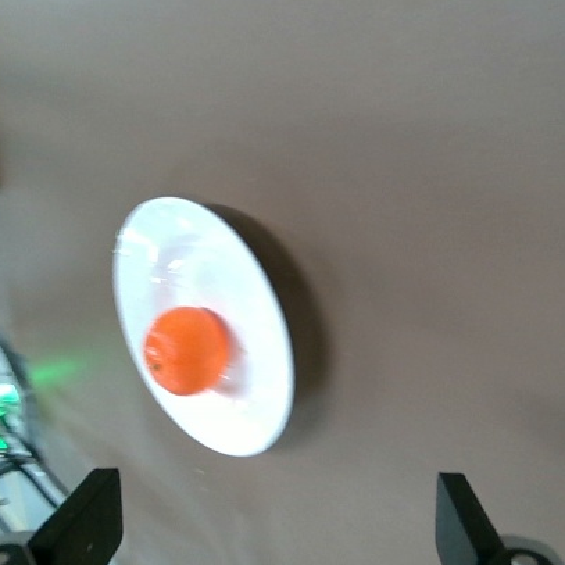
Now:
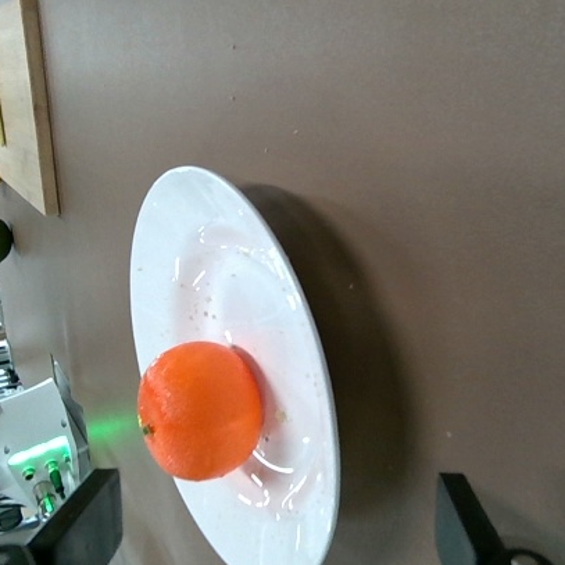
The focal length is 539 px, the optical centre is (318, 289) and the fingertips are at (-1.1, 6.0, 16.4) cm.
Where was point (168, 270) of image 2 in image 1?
[149, 257]
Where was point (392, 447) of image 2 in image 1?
[316, 364]
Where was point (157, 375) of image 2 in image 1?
[159, 331]
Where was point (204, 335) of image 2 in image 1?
[178, 300]
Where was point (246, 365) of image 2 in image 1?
[216, 320]
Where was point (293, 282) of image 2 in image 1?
[260, 273]
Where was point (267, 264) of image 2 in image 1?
[233, 257]
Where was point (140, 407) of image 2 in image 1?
[145, 352]
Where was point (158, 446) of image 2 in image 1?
[164, 376]
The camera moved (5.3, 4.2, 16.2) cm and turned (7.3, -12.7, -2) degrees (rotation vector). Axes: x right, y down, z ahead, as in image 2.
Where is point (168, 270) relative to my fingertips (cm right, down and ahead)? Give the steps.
Same point in image 1: (149, 257)
Lens distortion: small
Corrected for the turn = (149, 257) rotated by (-7.3, 12.7, 2) degrees = (274, 322)
Shift in x = 274 - 168 = 106 px
Pixels from centre = 274 - 318 = -44 px
Depth = (focal length * move right - pixels from centre * move ahead) / shift = (539 * 5.3 - (-44) * 16.2) / 106 = (2856.7 - (-712.8)) / 106 = 3569.5 / 106 = 33.7 cm
Right of the camera = (x - centre x) * depth / focal length = (168 - 318) * 33.7 / 539 = -9.4 cm
Down from the camera = (y - centre y) * depth / focal length = (270 - 289) * 33.7 / 539 = -1.2 cm
Offset = (right, down, depth) - fingertips = (-9.4, -1.2, 33.7) - (-1.1, 6.0, 16.4) = (-8.3, -7.2, 17.3) cm
Between the fingers? no
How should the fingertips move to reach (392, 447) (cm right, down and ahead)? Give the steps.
Same point in image 1: (316, 364)
Lens distortion: small
Corrected for the turn = (316, 364) rotated by (-7.3, 12.7, 2) degrees = (435, 441)
Shift in x = 435 - 392 = 43 px
Pixels from centre = 435 - 318 = 117 px
Depth = (focal length * move right - pixels from centre * move ahead) / shift = (539 * 5.3 - 117 * 16.2) / 43 = (2856.7 - 1895.4) / 43 = 961.3 / 43 = 22.4 cm
Right of the camera = (x - centre x) * depth / focal length = (392 - 318) * 22.4 / 539 = 3.1 cm
Down from the camera = (y - centre y) * depth / focal length = (447 - 289) * 22.4 / 539 = 6.6 cm
Offset = (right, down, depth) - fingertips = (3.1, 6.6, 22.4) - (-1.1, 6.0, 16.4) = (4.2, 0.6, 6.0) cm
Between the fingers? no
